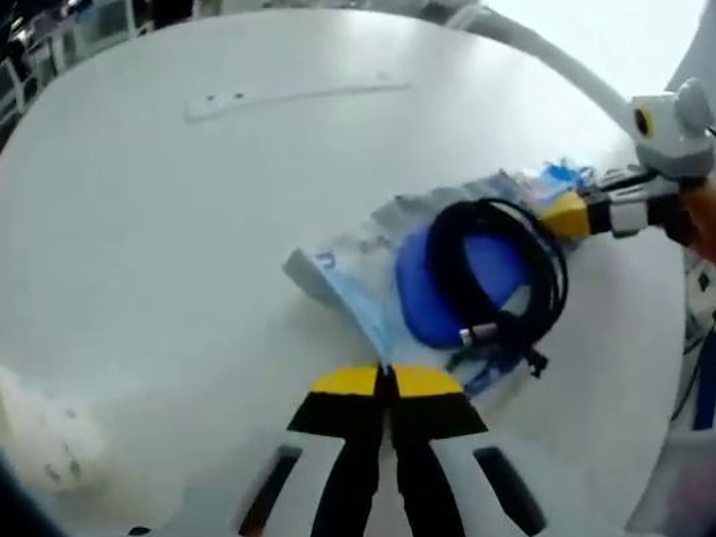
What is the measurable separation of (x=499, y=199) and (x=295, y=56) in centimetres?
35.5

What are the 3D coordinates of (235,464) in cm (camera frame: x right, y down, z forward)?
(-6.1, 9.6, 10.2)

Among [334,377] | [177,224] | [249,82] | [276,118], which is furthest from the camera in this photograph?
[249,82]

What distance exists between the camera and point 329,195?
0.19 metres

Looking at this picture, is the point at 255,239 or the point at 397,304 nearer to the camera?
the point at 397,304

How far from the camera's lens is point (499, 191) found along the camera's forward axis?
211mm

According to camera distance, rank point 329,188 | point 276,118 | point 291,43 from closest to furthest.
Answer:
point 329,188, point 276,118, point 291,43

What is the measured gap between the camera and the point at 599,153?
42.6 centimetres

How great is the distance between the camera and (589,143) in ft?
1.41

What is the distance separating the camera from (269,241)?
166 mm

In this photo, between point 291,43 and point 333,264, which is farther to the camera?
point 291,43

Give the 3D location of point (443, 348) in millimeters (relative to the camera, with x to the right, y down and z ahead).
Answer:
(44, 42, 137)

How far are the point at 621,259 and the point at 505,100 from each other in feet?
1.14

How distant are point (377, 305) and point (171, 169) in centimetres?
19.0

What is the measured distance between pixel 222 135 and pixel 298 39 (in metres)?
0.33

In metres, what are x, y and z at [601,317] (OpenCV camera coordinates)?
(0.222, 0.052, 0.185)

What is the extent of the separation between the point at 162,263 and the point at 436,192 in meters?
0.19

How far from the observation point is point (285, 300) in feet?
0.49

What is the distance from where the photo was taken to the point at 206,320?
135 mm

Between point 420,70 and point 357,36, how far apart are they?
19.2 centimetres

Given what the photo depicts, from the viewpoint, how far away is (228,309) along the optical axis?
0.14 metres

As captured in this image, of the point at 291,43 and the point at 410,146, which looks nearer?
the point at 410,146

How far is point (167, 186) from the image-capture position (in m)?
0.17
